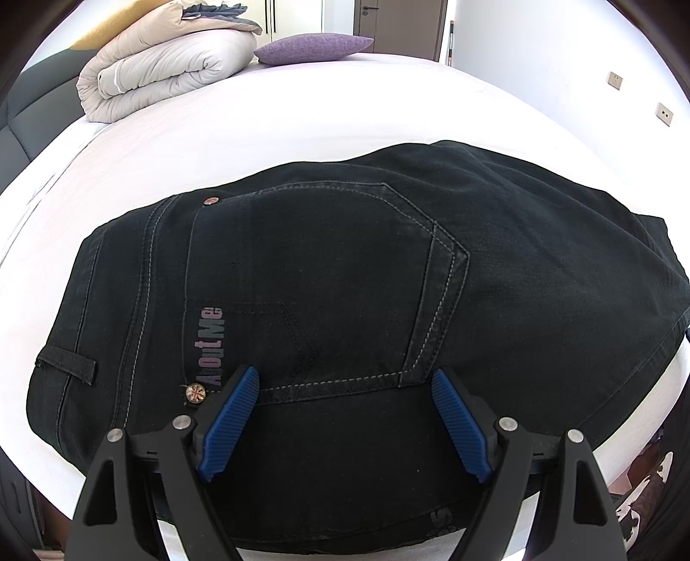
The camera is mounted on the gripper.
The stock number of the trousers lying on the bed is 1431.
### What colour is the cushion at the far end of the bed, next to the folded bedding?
The cushion is purple.

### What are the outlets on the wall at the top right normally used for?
They are normally used for plugging in electrical devices to get power.

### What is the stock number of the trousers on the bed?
The stock number of the trousers is 1431.

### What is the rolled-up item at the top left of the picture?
It is a folded quilt.

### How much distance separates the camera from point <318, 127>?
Estimated at 0.270 m.

